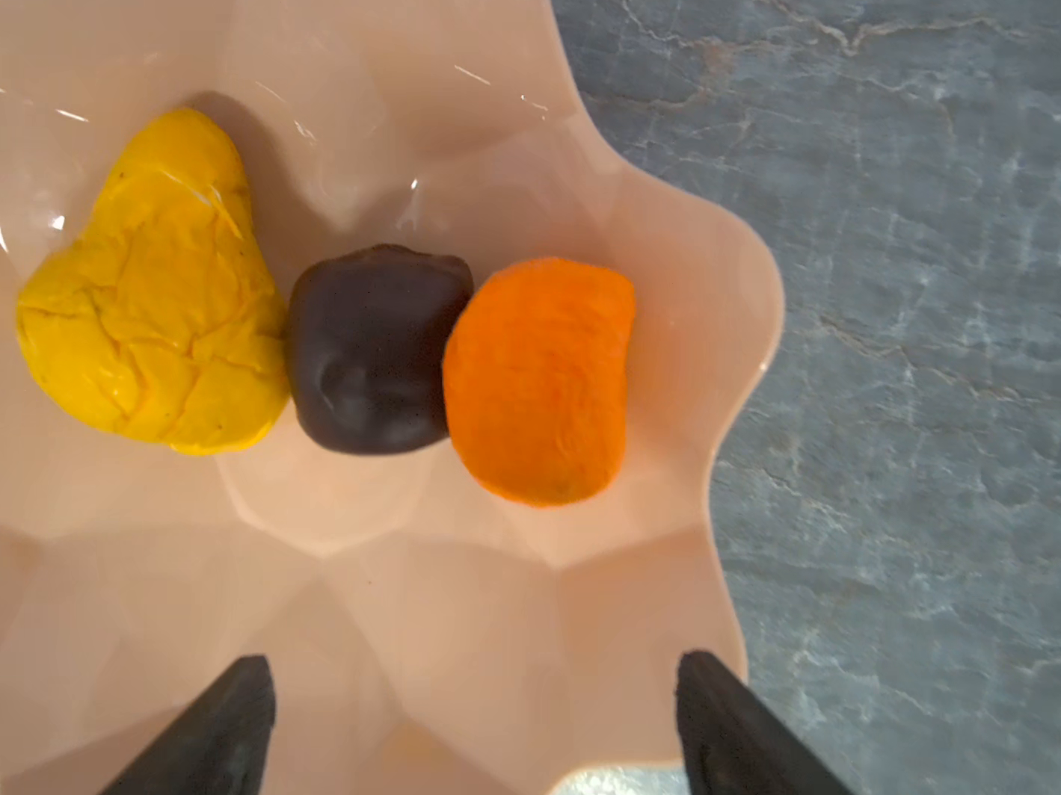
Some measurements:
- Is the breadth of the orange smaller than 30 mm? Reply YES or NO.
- NO.
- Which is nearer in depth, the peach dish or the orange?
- The orange.
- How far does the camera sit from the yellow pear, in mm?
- 120 mm.
